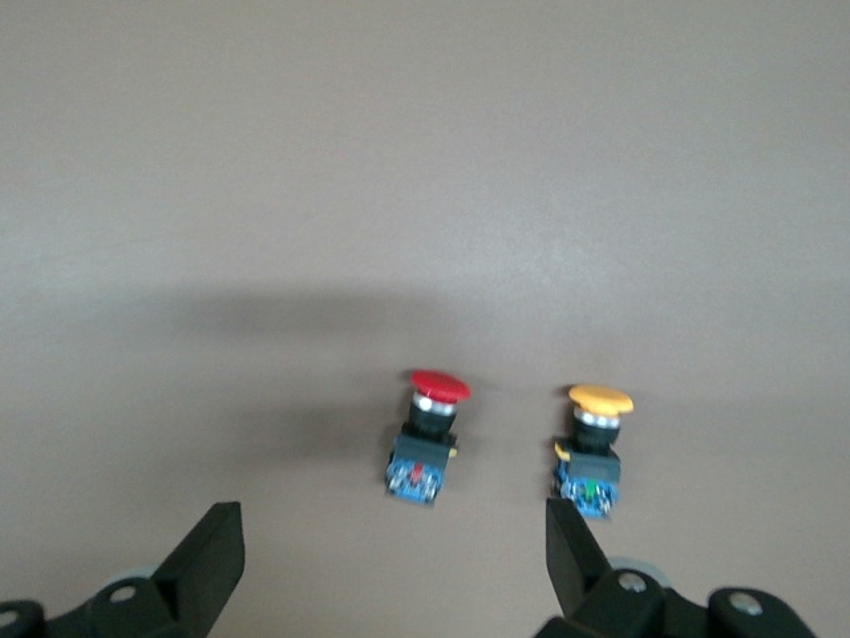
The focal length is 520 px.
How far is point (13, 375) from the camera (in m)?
0.33
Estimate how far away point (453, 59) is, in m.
0.32
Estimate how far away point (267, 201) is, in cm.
32.3
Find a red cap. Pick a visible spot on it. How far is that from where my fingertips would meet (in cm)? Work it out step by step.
Where the fingertips would meet: pixel (394, 508), depth: about 16.4 cm
Red cap: pixel (438, 386), depth: about 30.7 cm
Ahead = object depth - fingertip depth = 30.7 - 16.4 = 14.3 cm
Right of the fingertips: about 1.7 cm
Down from the fingertips: about -2.1 cm
Total distance = sqrt(ahead^2 + right^2 + down^2) = sqrt(14.3^2 + 1.7^2 + (-2.1)^2) = 14.6 cm
